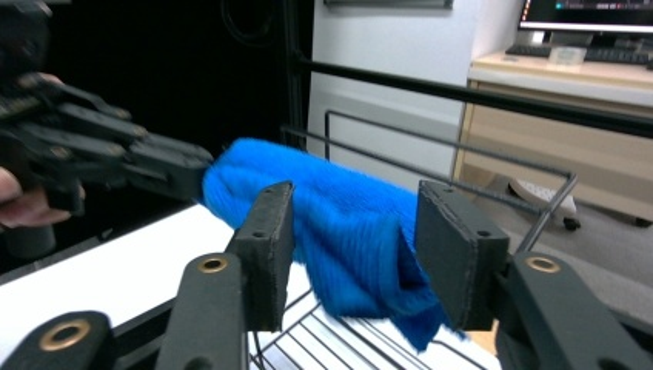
How far from the camera would you say the spot at pixel [117, 259] is?
516 mm

Can you tell how far the spot at pixel [16, 187] is from the camera?
156 mm

In this image, which is closer: the spot at pixel [425, 116] or the spot at pixel [88, 124]?
the spot at pixel [88, 124]

Does the camera see the spot at pixel [595, 171] at a greater distance than the spot at pixel [629, 80]?
yes

Calculate the distance from the spot at pixel [595, 171] to the spot at pixel [117, 259].
1380 mm

Tell me how far it is between the spot at pixel [425, 116] and the spot at pixel [16, 187].
1423 mm

Camera distance of the spot at pixel [509, 17]?
1359 mm

